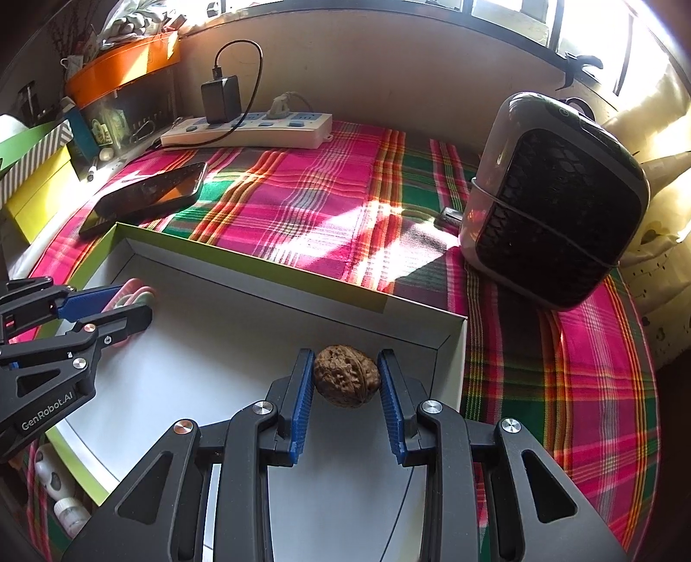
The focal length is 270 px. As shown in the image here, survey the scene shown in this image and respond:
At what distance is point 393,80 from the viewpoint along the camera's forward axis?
0.989 ft

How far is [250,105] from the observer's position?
249 millimetres

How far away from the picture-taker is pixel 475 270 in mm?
178

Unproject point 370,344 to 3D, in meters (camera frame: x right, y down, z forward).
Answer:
(0.014, 0.028, 0.138)

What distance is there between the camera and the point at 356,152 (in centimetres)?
27.8

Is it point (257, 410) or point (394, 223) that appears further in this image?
point (394, 223)

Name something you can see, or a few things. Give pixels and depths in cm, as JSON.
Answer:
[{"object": "plaid cloth", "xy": [302, 202], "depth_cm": 21.0}, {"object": "heater", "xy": [557, 207], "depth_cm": 10.7}, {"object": "walnut", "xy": [347, 375], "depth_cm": 9.9}]

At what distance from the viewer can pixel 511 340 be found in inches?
5.75

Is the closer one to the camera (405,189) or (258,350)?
(258,350)

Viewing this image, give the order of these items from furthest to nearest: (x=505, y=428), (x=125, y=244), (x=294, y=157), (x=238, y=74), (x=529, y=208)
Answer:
(x=238, y=74) → (x=294, y=157) → (x=125, y=244) → (x=529, y=208) → (x=505, y=428)

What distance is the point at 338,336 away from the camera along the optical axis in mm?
140

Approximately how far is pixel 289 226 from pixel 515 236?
0.515ft

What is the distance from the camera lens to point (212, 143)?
0.285 m

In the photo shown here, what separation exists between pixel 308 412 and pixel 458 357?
64mm

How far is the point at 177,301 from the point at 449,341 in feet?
0.524

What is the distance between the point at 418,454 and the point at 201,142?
15.56 inches

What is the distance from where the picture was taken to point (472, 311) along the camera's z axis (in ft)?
0.518

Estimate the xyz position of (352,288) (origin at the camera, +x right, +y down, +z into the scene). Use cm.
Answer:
(0.4, 0.0, 11.9)
